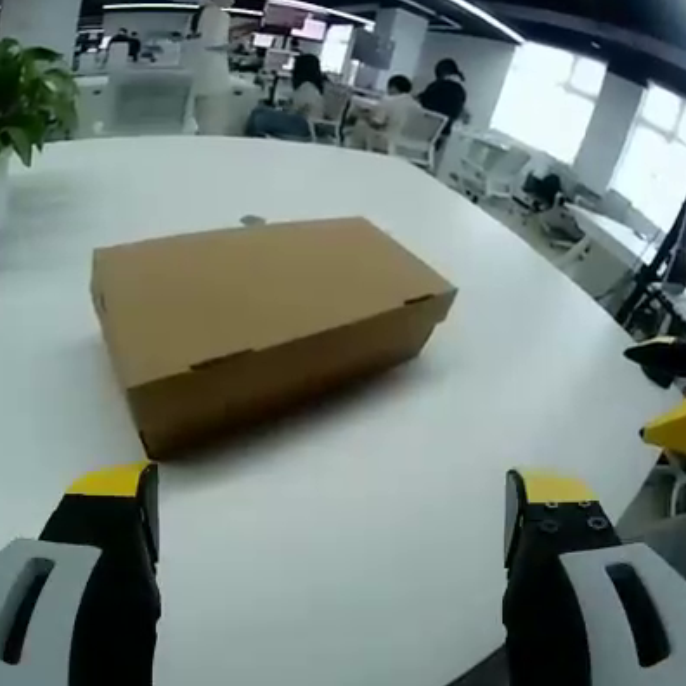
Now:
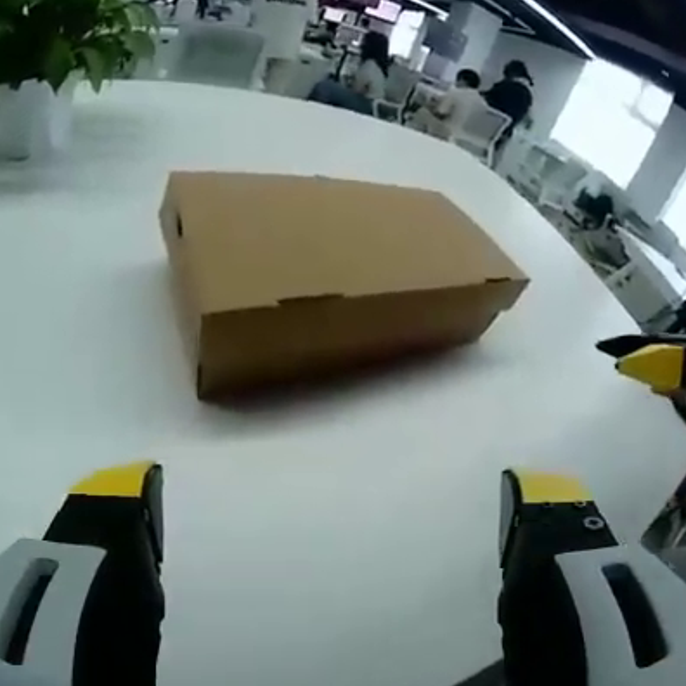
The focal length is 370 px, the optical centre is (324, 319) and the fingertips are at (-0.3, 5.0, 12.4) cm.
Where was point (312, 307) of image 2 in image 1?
[229, 364]
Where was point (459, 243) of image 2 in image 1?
[384, 266]
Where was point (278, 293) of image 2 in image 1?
[193, 358]
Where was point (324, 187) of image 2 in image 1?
[243, 237]
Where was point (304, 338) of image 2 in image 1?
[229, 391]
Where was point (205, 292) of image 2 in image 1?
[127, 367]
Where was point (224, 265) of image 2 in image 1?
[144, 339]
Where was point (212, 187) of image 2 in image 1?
[132, 259]
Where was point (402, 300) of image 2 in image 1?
[319, 339]
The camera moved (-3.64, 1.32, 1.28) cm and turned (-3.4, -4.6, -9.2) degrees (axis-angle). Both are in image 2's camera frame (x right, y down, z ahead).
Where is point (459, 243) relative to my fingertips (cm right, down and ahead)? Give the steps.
In image 1: (384, 266)
Lens distortion: too large to triangulate
Depth ≈ 31.1 cm
Right of the camera ≈ 12.1 cm
Down from the camera ≈ -6.8 cm
Offset = (right, down, depth) − fingertips = (12.1, -6.8, 31.1) − (-0.3, 5.0, 12.4) = (12.4, -11.8, 18.7) cm
Would the fingertips close on that exact spot? no
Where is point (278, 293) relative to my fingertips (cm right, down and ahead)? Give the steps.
In image 1: (193, 358)
Lens distortion: too large to triangulate
Depth ≈ 19.5 cm
Right of the camera = (x − centre x) × depth / focal length = (278 − 324) × 19.5 / 370 = -2.4 cm
Down from the camera = (y − centre y) × depth / focal length = (293 − 319) × 19.5 / 370 = -1.4 cm
Offset = (right, down, depth) − fingertips = (-2.4, -1.4, 19.5) − (-0.3, 5.0, 12.4) = (-2.1, -6.4, 7.1) cm
Would the fingertips close on that exact spot? no
